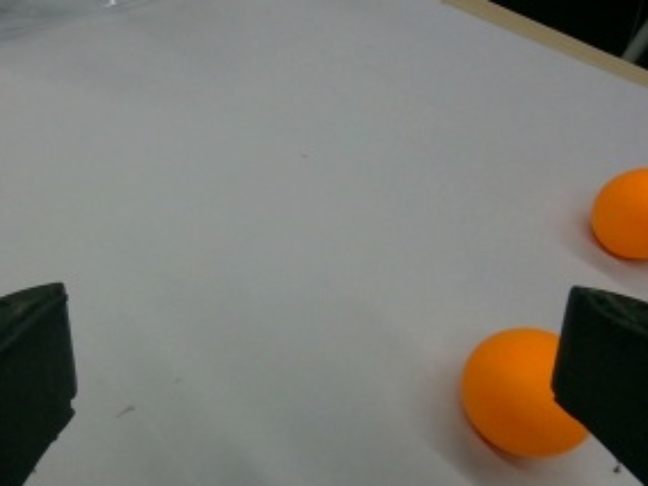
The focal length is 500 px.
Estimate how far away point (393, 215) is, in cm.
23.1
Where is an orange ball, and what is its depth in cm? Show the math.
Location: (514, 414)
Endpoints: (499, 334), (536, 454)
Size in the image = √((536 − 499)² + (454 − 334)²) = 126 px
Physical size ≈ 3.7 cm
Distance = focal length × physical size ÷ size in the image = 500 × 3.7 ÷ 126 = 14.7 cm
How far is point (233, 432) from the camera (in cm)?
16.0
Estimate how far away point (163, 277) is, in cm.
19.6
